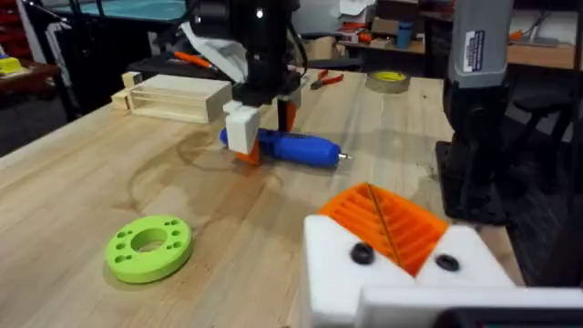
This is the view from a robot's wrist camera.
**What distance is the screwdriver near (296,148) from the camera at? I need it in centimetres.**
The camera sees the screwdriver near (296,148) at a depth of 50.8 cm.

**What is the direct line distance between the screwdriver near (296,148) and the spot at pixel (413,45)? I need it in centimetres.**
The spot at pixel (413,45) lies at a distance from the screwdriver near (296,148) of about 171.8 cm.

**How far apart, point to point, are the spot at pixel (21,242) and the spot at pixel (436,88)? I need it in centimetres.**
Going straight from the spot at pixel (21,242) to the spot at pixel (436,88) covers 85.3 cm.

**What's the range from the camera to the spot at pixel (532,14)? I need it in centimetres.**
The camera is separated from the spot at pixel (532,14) by 174.9 cm.

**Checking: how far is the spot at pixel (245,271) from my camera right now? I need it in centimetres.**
The spot at pixel (245,271) has a depth from the camera of 35.3 cm.

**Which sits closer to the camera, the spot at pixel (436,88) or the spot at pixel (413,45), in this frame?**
Of the spot at pixel (436,88) and the spot at pixel (413,45), the one in front from the camera's view is the spot at pixel (436,88).

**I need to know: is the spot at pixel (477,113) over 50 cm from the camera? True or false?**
False.

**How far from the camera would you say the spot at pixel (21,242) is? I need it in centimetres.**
Relative to the camera, the spot at pixel (21,242) sits at a depth of 38.8 cm.

